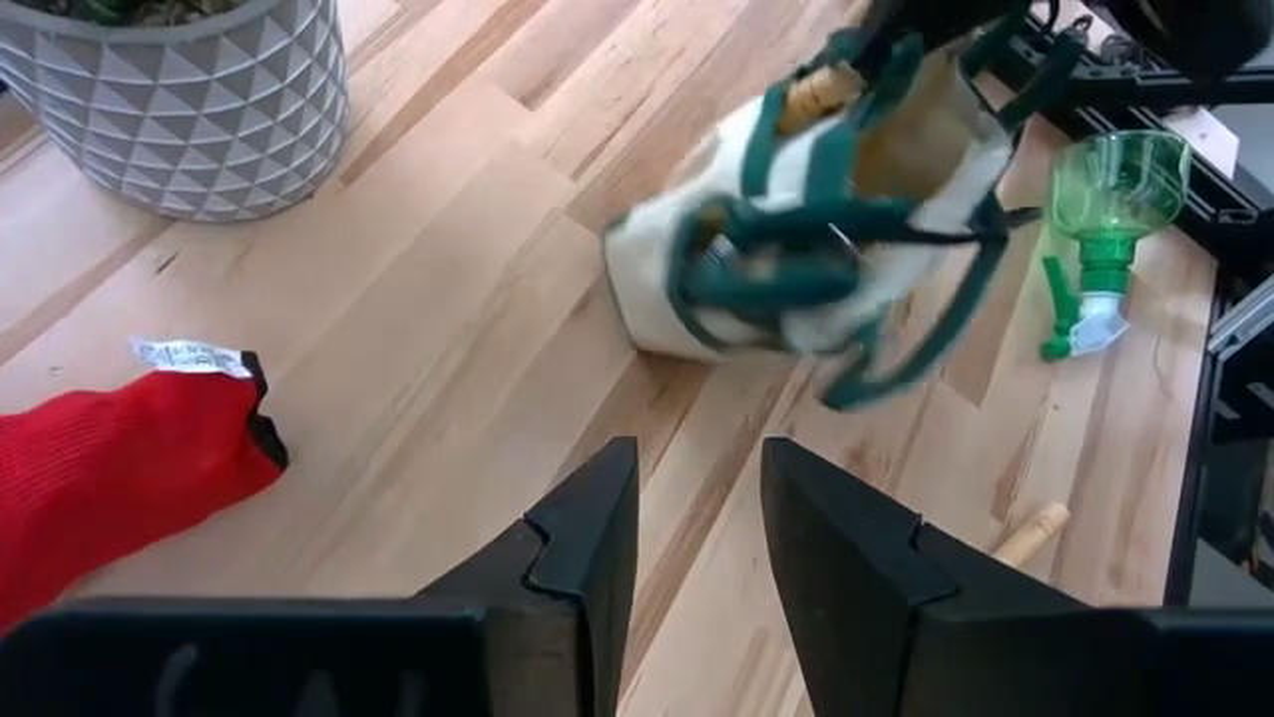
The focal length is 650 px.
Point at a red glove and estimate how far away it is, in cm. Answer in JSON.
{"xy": [120, 469], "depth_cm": 22.8}
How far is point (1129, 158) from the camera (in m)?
0.46
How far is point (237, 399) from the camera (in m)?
0.25
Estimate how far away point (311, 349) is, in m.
0.31
